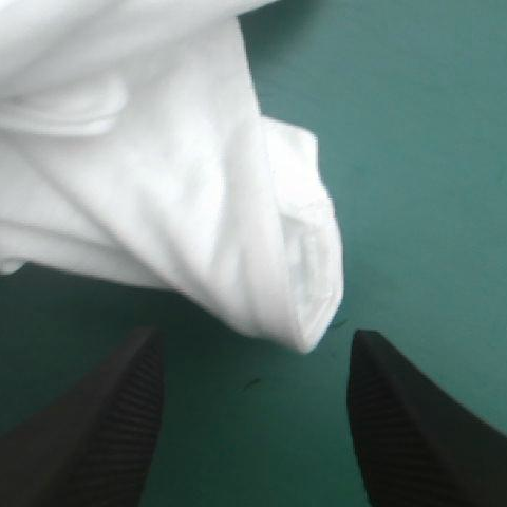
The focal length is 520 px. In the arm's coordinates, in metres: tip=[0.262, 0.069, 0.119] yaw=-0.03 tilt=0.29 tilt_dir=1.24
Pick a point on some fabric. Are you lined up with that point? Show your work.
Fabric: at (145, 190)
Spot straight below the gripper: (242, 315)
Gap right in the image ≈ -0.029 m
Gap up in the image ≈ 0.040 m
Image right, in the arm's axes = (cos(yaw), sin(yaw)) = (cos(-0.03), sin(-0.03)) = (1.000, -0.030)
Image up, in the arm's axes = (-sin(yaw), cos(yaw)) = (0.030, 1.000)
Move = gap right · image right + gap up · image up = -0.029 · (1.000, -0.030) + 0.040 · (0.030, 1.000) = (-0.028, 0.041) m
Target = tip + move = (0.262, 0.069) + (-0.028, 0.041) = (0.234, 0.110) m
Length of the move = √((-0.028)² + 0.041²) = 0.050 m
Lined up (within 0.02 m)? 0.050 ≥ 0.02, so no
